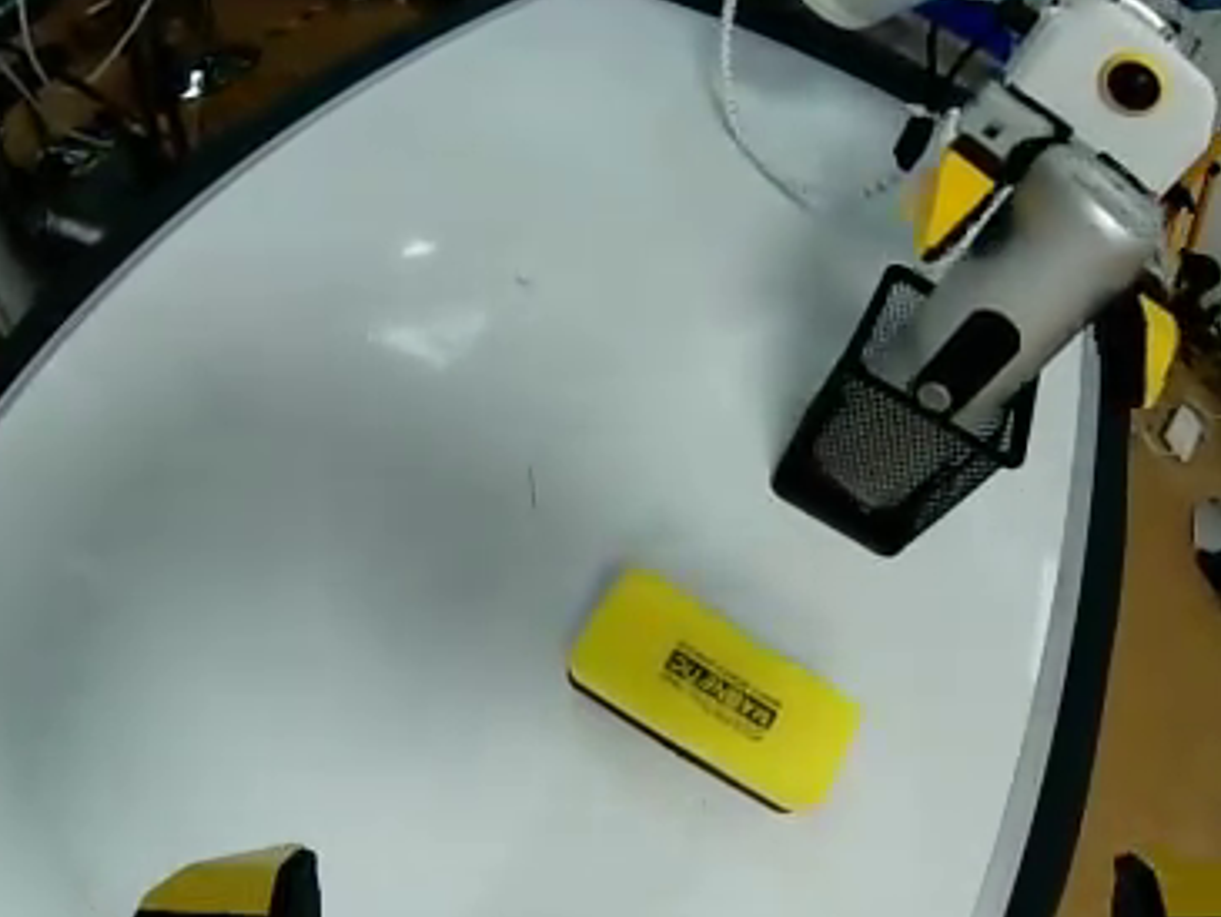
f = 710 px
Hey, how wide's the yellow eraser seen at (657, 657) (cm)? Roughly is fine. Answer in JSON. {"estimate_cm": 5}
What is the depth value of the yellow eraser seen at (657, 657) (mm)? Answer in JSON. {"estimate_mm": 258}
